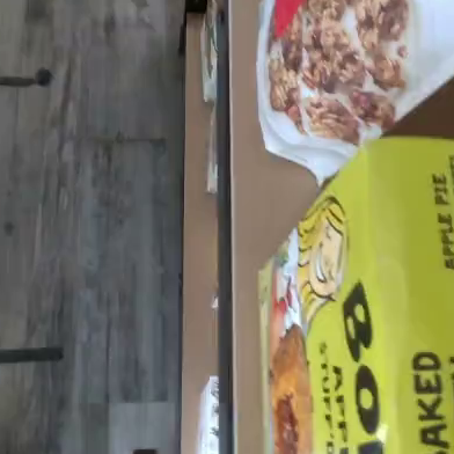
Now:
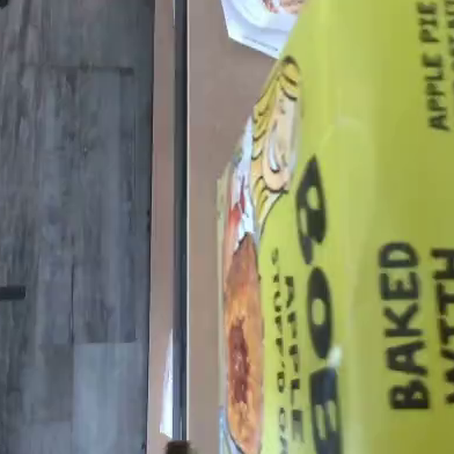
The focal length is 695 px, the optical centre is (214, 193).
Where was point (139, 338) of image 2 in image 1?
[171, 397]
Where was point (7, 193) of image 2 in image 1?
[47, 259]
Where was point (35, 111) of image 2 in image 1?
[74, 181]
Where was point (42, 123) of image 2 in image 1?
[80, 192]
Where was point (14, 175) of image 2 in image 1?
[54, 241]
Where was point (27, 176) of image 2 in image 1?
[66, 242]
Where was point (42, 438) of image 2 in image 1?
out of view
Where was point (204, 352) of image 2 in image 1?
[251, 417]
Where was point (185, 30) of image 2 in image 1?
[230, 143]
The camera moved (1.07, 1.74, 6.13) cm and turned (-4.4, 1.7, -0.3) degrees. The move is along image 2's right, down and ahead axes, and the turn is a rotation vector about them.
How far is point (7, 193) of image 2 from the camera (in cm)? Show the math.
Same point in image 1: (47, 259)
Lens distortion: small
Corrected for the turn = (47, 259) rotated by (4.4, -1.7, 0.3) degrees = (26, 205)
Shift in x = 26 - 7 = 19 px
Pixels from centre = 26 - 214 = -188 px
Depth = (focal length × move right - pixels from centre × move ahead) / shift = (695 × 1.07 - (-188) × 6.13) / 19 = (743.65 - (-1152.44)) / 19 = 1896.09 / 19 = 99.8 cm
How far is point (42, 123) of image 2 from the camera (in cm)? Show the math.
Same point in image 1: (80, 192)
Lens distortion: small
Corrected for the turn = (80, 192) rotated by (4.4, -1.7, 0.3) degrees = (58, 138)
Shift in x = 58 - 42 = 16 px
Pixels from centre = 58 - 214 = -156 px
Depth = (focal length × move right - pixels from centre × move ahead) / shift = (695 × 1.07 - (-156) × 6.13) / 16 = (743.65 - (-956.28)) / 16 = 1699.93 / 16 = 106.2 cm
